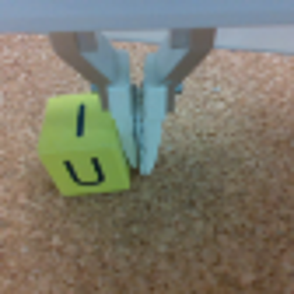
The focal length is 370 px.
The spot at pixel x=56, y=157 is 2.2 cm above the table.
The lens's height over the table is 15.6 cm.
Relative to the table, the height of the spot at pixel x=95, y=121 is 2.8 cm.
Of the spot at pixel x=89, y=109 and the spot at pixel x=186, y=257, the spot at pixel x=89, y=109 is higher.
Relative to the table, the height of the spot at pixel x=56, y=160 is 2.0 cm.
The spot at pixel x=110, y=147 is 2.6 cm above the table.
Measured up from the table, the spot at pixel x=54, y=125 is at 2.7 cm.
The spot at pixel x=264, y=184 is 0.0 cm above the table.
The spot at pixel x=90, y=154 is 2.3 cm above the table.
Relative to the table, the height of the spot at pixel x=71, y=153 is 2.5 cm.
